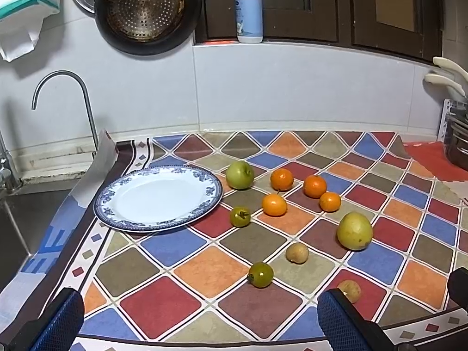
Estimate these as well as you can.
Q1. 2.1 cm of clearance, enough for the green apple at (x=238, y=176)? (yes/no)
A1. no

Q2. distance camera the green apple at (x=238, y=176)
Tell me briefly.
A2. Around 47.4 cm.

